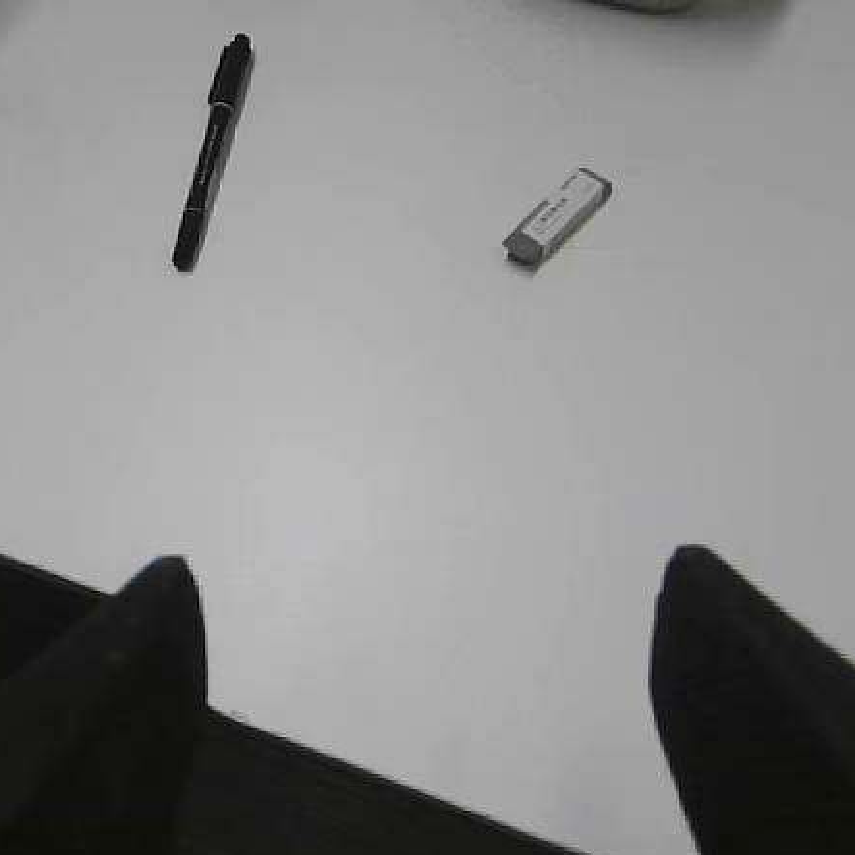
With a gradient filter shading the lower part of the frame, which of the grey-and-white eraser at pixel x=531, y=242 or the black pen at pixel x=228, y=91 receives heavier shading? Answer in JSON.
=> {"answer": "the grey-and-white eraser"}
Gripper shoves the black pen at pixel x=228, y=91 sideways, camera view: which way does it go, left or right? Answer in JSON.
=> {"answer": "left"}
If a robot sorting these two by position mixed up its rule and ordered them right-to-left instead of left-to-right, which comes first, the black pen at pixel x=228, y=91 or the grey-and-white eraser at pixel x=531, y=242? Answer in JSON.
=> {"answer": "the grey-and-white eraser"}
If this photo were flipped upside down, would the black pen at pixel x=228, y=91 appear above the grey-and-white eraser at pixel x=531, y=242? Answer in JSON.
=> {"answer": "no"}
